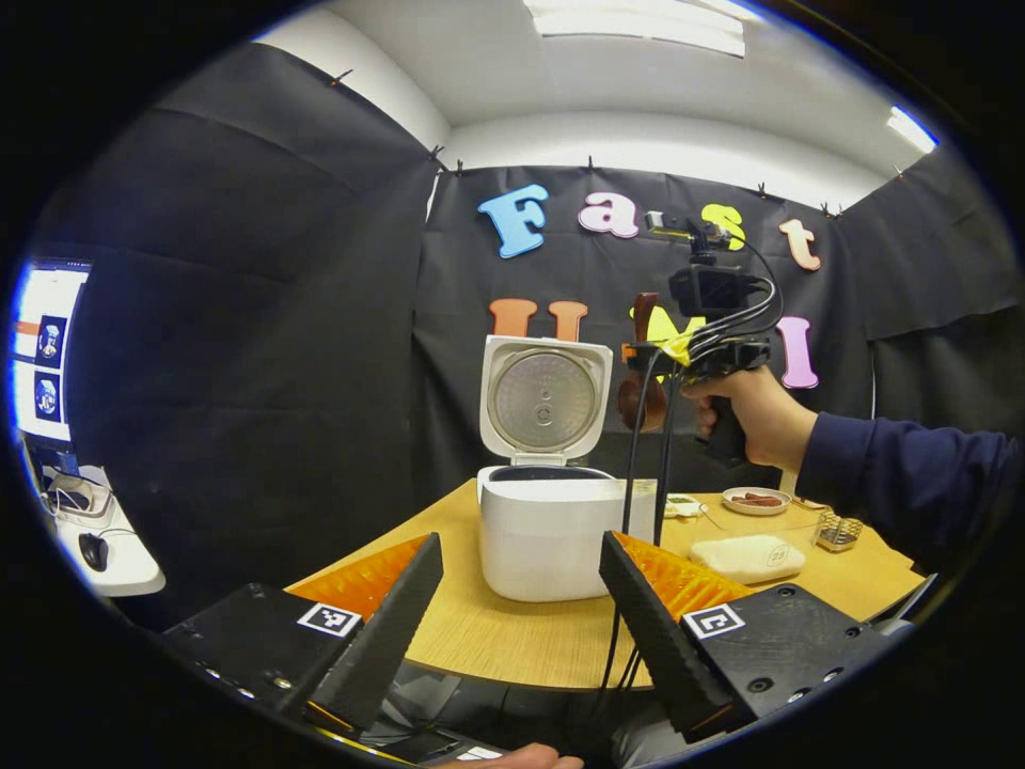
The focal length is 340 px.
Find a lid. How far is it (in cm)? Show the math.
Position in the image: (543, 375)
Edge pixels: (481, 397), (604, 406)
Size in the image = sqrt((604 - 481)**2 + (406 - 397)**2) = 123 px
Physical size ~ 21.9 cm
Distance = focal length * physical size / size in the image = 340 * 21.9 / 123 = 60.5 cm
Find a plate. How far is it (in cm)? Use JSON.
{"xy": [743, 489], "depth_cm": 78.5}
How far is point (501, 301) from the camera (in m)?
1.042
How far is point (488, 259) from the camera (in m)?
1.060
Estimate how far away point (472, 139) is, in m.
1.206
